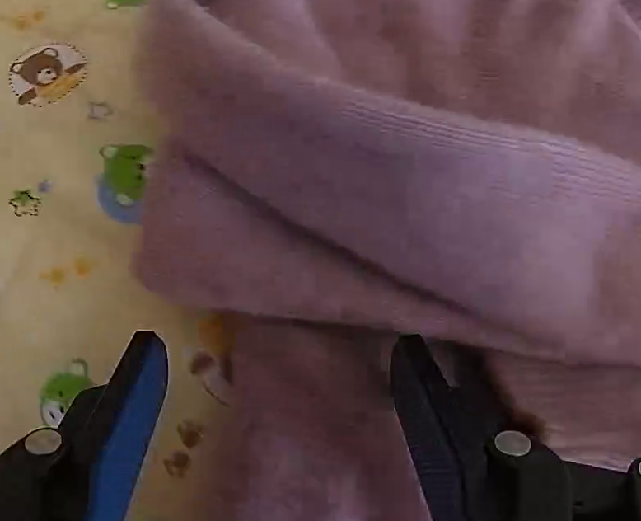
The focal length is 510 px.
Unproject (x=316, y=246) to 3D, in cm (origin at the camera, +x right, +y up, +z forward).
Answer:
(-0.1, 0.4, 13.2)

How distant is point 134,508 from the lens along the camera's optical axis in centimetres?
13.2

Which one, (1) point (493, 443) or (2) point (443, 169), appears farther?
(2) point (443, 169)

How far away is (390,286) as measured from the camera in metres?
0.131

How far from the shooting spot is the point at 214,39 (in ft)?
0.373

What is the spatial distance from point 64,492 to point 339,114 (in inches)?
3.70

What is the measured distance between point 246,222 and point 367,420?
0.066m

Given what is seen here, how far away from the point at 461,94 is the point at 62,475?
0.578 ft

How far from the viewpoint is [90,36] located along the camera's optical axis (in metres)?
0.169

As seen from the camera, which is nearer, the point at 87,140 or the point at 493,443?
the point at 493,443

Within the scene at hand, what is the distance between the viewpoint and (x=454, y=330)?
130 mm

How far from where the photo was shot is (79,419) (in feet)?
0.268

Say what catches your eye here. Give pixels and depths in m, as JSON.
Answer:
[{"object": "fuzzy pink sweater", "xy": [453, 153], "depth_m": 0.111}]

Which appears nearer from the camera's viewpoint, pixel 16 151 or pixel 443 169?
pixel 443 169

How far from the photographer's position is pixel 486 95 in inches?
7.21

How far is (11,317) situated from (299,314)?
9.1 centimetres

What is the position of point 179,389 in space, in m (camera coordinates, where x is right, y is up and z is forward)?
(-0.042, -0.040, 0.148)

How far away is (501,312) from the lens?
124mm
